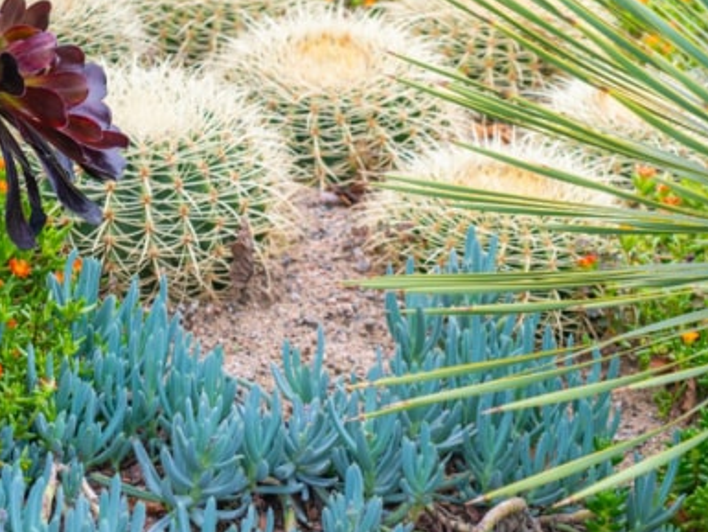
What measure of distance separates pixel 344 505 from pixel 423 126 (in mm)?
1851

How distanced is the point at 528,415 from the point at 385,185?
709 millimetres

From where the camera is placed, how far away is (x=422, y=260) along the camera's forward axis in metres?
3.41

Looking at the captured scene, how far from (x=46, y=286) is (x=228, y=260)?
59 cm

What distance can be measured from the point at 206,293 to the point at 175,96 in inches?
19.7

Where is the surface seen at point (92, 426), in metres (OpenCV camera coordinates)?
(-0.45, 0.28, 2.45)

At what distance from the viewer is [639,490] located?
8.29 feet

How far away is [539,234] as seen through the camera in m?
3.27

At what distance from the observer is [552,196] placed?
3.46 metres

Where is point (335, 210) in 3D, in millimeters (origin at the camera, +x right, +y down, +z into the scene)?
(-51, -153, 3913)

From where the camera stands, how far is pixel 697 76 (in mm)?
3572

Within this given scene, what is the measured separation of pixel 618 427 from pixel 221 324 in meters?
0.99

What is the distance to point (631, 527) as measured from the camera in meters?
2.57

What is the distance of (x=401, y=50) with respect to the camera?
4081 mm

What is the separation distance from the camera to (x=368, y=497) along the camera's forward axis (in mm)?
2499

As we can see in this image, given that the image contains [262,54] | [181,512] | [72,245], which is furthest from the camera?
[262,54]

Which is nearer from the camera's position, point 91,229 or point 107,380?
point 107,380

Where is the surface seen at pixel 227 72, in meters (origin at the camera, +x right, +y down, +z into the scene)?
(-0.38, -0.57, 4.20)

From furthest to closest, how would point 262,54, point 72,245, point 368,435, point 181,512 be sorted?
point 262,54 → point 72,245 → point 368,435 → point 181,512

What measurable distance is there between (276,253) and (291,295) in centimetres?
11

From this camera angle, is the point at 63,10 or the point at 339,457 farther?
the point at 63,10

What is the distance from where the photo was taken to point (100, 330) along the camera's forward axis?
2.76 metres
